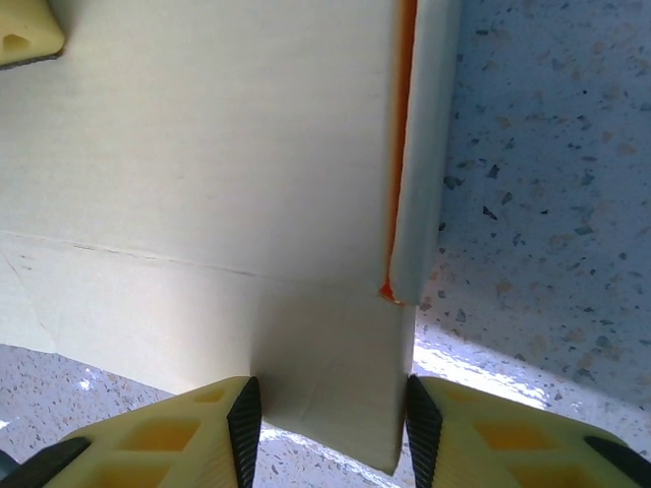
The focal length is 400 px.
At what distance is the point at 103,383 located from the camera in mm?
184

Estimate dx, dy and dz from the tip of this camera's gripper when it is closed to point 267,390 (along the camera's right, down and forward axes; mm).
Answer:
(-16, 1, 6)

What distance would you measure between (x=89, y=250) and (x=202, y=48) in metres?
0.067

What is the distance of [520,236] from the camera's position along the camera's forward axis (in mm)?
97

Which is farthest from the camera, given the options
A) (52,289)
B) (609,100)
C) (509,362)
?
(52,289)

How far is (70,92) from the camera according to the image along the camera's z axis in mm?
99

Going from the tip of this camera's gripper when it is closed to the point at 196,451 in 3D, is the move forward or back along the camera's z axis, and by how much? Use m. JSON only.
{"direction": "back", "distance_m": 0.034}

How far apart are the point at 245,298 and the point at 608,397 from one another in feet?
0.303

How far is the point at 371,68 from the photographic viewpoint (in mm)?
73

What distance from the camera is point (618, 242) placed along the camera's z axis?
0.089 meters

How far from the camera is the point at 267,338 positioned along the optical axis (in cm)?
9.5

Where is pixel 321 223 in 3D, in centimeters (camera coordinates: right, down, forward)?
(-0.1, -0.5, 8.2)

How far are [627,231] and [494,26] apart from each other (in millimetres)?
54

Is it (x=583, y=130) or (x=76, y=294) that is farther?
(x=76, y=294)

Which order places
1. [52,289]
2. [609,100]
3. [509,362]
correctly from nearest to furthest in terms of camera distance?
[609,100], [509,362], [52,289]

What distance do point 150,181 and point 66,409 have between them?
0.171 meters

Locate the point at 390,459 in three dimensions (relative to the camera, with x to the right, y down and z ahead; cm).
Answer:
(1.5, 5.0, 9.3)

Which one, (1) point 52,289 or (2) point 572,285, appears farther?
(1) point 52,289

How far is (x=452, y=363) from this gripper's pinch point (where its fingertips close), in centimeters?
3.9

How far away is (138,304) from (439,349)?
3.38 inches

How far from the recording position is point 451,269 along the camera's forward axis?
10.6cm

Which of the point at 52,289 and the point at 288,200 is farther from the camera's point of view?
the point at 52,289

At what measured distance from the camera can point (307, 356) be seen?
0.299ft

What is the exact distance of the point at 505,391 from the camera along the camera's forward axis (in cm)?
10.8

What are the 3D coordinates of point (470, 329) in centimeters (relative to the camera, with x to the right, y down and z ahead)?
(3.9, 2.2, 10.7)

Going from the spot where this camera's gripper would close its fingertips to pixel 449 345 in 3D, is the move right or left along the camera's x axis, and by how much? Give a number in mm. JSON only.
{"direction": "right", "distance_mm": 33}

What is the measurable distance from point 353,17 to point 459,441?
7.4cm
